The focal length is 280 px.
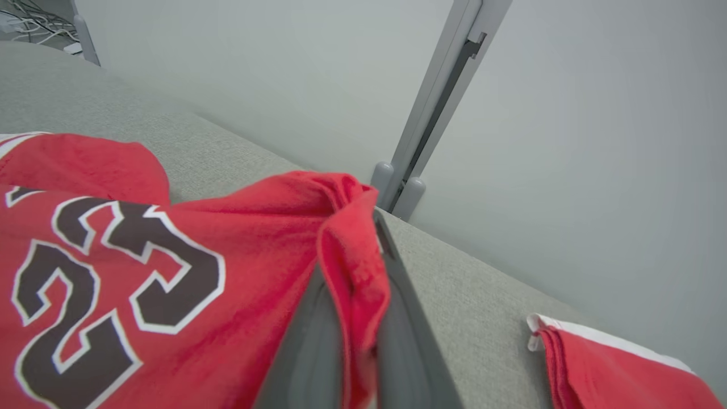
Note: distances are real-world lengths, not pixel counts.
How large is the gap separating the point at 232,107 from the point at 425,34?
0.472 m

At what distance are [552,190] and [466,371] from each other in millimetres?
371

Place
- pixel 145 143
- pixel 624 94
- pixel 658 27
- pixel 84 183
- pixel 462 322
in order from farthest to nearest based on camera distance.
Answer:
pixel 624 94 > pixel 658 27 > pixel 145 143 > pixel 462 322 > pixel 84 183

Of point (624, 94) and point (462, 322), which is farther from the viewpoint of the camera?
point (624, 94)

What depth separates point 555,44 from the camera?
341mm

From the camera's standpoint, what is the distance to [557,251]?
1.621 ft

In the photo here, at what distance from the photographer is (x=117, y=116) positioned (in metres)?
0.289

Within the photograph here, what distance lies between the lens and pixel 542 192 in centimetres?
44.9

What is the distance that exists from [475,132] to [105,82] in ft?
1.714

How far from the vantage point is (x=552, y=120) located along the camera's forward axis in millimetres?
388

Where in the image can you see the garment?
(354, 267)

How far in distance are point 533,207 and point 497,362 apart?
1.154 feet

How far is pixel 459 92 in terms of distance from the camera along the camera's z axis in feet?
1.393

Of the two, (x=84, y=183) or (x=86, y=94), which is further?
(x=86, y=94)

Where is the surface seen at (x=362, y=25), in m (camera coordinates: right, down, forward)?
(0.000, -0.272, 0.428)

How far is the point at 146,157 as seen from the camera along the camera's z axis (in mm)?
189

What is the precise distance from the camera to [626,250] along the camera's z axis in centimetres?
43.8

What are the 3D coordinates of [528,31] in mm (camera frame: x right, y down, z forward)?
(213, -215, 347)
